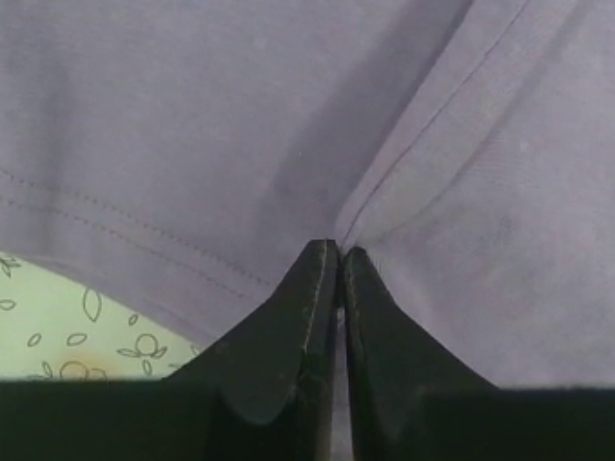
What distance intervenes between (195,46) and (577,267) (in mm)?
109

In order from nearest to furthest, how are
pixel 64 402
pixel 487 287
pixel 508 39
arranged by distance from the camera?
pixel 64 402, pixel 508 39, pixel 487 287

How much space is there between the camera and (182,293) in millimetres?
193

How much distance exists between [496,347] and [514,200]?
0.041 m

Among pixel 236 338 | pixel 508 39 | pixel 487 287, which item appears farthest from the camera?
pixel 487 287

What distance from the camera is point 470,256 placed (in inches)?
7.02

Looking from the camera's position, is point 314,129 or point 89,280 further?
point 89,280

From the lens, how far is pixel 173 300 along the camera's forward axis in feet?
0.637

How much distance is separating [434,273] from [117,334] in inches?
3.52

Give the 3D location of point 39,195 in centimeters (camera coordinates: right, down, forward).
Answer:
(-6.7, -0.9, 18.1)

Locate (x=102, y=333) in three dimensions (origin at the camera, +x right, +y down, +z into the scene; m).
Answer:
(-0.057, 0.028, 0.203)

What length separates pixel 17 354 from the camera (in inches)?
8.18

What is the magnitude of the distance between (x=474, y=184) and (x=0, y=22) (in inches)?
4.72

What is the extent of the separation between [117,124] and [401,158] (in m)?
0.071

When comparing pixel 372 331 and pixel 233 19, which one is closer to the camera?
pixel 372 331

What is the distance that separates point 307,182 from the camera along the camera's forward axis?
0.586 ft

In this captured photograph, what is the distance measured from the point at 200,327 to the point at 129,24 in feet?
0.267

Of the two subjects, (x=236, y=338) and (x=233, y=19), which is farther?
(x=233, y=19)

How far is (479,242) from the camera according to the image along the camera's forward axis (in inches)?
6.96

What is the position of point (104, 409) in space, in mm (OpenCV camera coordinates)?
(-9, 8, 34)

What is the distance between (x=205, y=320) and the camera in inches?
7.68

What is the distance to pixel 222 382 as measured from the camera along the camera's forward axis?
3.14 inches

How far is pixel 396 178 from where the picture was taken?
174 mm
